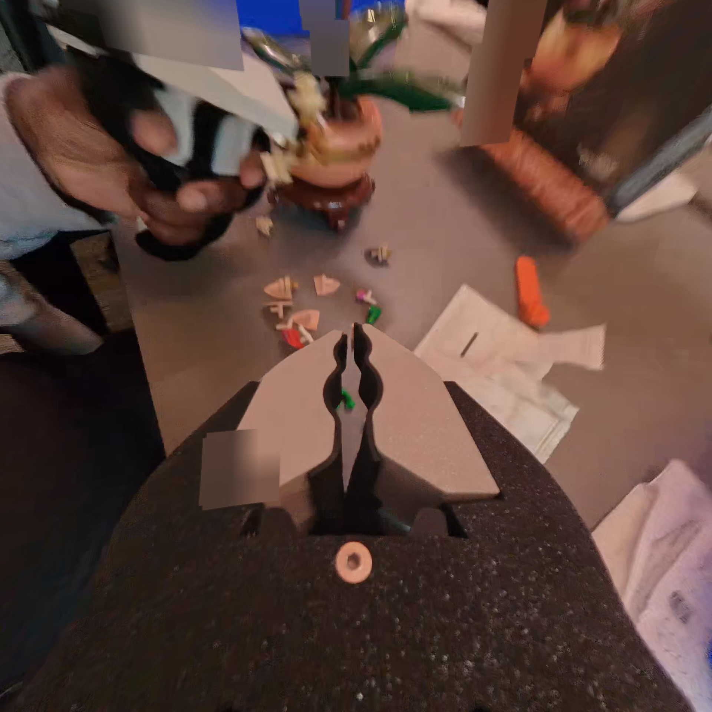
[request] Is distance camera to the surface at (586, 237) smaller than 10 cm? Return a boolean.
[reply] False
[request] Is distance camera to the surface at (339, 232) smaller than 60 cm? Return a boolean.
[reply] True
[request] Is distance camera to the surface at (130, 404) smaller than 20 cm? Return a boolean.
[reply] False
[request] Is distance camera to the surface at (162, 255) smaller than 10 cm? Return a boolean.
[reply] False
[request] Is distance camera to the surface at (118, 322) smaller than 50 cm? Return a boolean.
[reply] False
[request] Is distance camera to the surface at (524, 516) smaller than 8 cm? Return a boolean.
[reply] True
